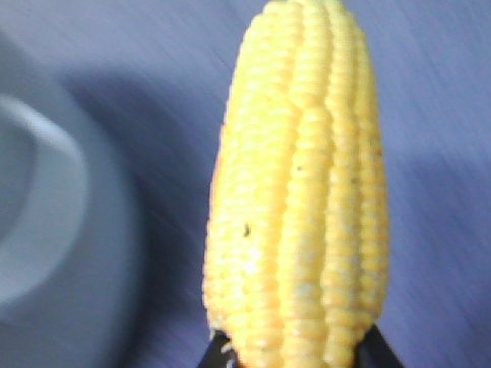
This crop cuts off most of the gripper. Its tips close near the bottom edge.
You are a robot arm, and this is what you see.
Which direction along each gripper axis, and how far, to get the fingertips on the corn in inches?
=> Right 0.1 inches / up 1.3 inches / back 0.7 inches
